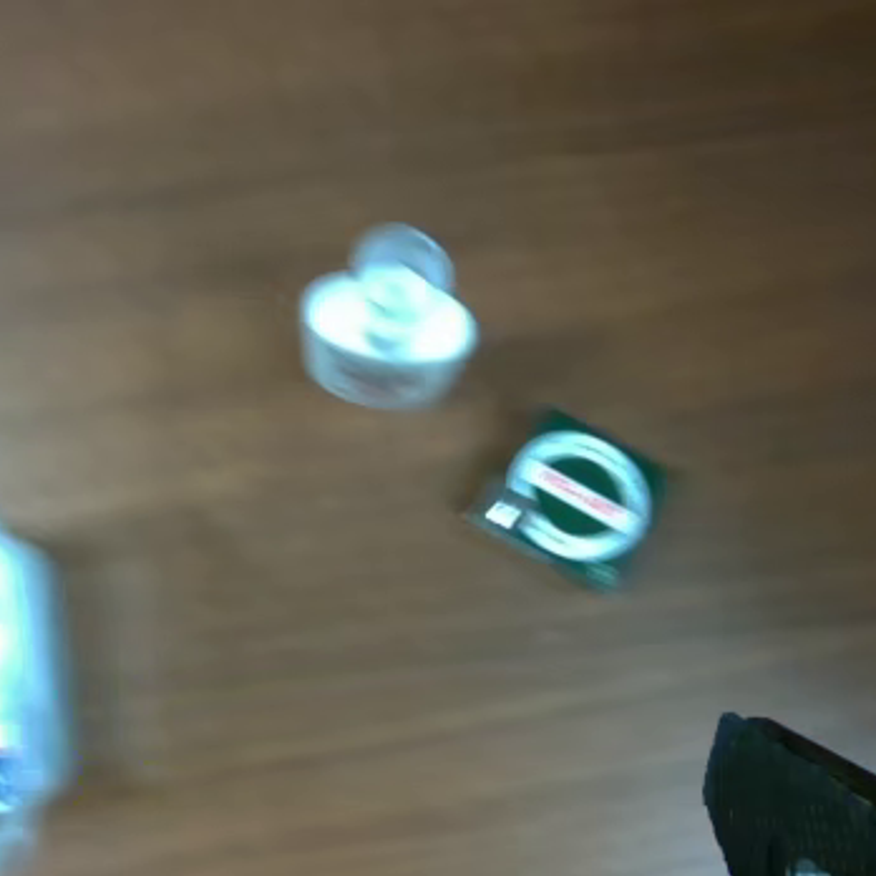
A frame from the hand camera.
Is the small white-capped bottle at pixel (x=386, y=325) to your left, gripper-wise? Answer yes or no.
no
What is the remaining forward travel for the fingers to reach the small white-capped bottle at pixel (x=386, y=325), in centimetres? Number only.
21.0
